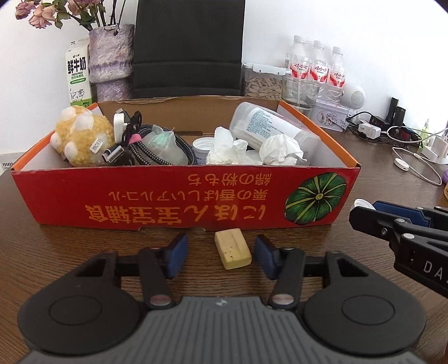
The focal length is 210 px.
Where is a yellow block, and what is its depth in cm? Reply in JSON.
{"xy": [232, 248], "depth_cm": 15.5}
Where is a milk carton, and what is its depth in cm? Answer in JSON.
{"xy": [78, 76], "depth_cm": 40.7}
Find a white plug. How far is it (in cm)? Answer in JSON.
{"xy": [119, 125], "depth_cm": 16.6}
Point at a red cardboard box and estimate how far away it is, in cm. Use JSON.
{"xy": [168, 196], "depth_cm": 14.9}
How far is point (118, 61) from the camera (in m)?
0.388
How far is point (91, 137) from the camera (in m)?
0.156
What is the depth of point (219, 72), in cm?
41.4
